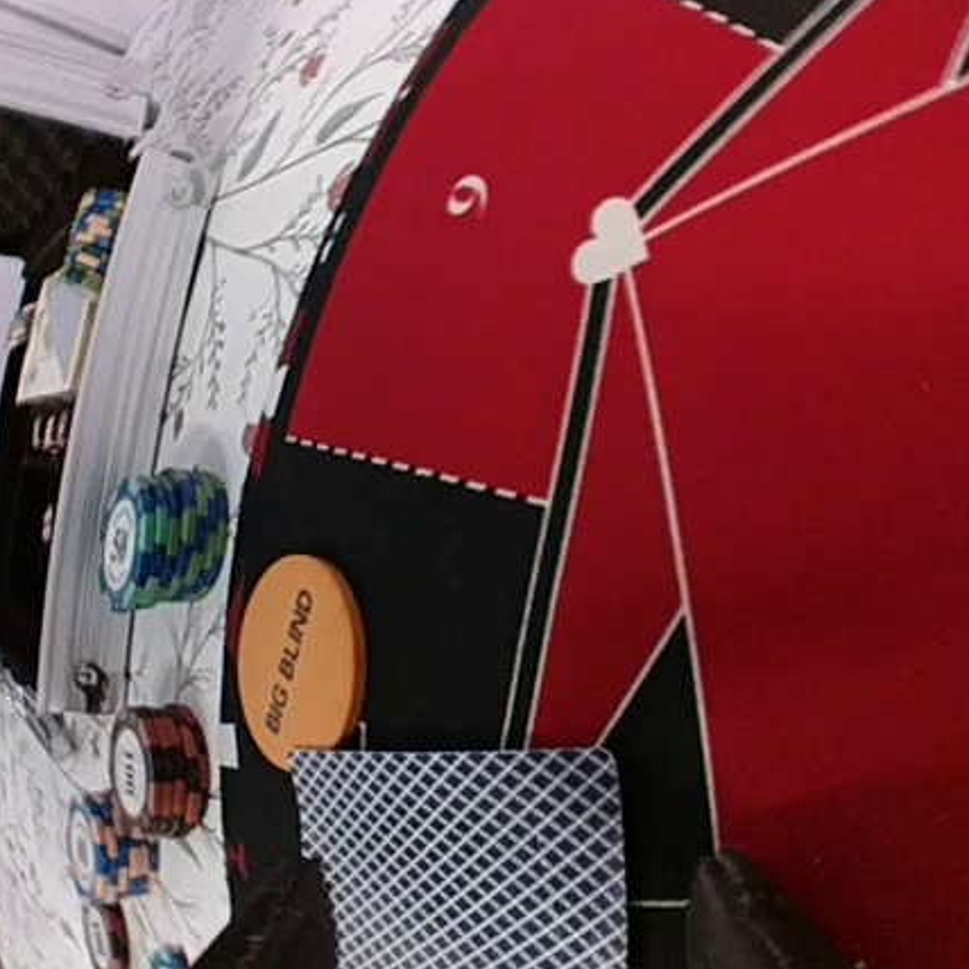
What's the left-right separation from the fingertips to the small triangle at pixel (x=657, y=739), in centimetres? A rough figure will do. right: 2 centimetres
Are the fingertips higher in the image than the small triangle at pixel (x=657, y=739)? no
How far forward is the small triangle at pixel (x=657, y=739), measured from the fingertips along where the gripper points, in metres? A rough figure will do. roughly 0.02 metres
